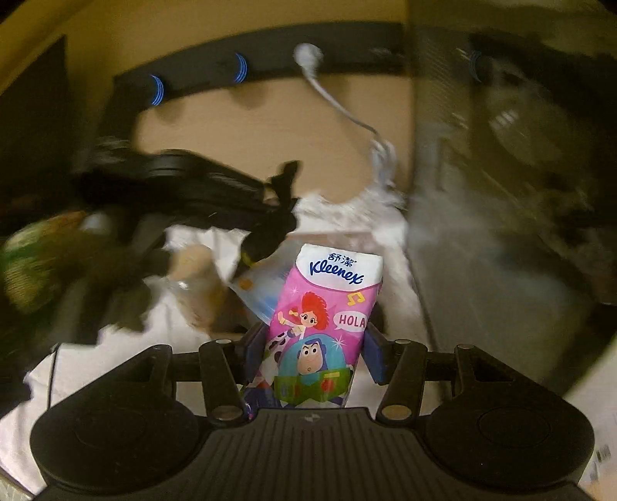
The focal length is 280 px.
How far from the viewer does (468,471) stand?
0.121 feet

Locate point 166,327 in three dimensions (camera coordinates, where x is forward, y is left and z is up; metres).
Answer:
(0.344, 0.197, -0.084)

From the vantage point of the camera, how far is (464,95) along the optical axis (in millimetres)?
214

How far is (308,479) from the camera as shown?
0.040 m

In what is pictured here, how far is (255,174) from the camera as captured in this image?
0.457 m

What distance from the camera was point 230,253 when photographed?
463 millimetres

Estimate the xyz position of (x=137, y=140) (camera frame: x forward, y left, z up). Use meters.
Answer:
(0.423, 0.326, 0.232)

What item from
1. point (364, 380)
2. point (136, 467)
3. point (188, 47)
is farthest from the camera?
point (188, 47)

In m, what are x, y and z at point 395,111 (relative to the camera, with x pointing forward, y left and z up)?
(0.391, -0.130, 0.240)

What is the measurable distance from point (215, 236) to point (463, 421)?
1.497ft

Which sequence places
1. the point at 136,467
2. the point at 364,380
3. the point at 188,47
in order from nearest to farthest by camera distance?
1. the point at 136,467
2. the point at 364,380
3. the point at 188,47

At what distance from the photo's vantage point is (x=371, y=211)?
0.436 meters

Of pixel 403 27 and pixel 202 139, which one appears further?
pixel 202 139

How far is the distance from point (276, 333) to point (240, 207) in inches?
4.03

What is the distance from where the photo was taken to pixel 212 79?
36.8 centimetres

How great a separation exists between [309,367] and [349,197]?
39.5cm

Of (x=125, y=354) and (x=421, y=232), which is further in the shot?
(x=421, y=232)

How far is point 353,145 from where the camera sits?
0.427m

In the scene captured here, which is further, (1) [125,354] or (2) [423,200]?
(2) [423,200]

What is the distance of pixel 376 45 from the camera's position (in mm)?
330

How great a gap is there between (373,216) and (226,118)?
28.9 centimetres

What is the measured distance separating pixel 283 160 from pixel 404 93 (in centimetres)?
22.6

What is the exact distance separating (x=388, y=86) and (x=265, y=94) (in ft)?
0.630
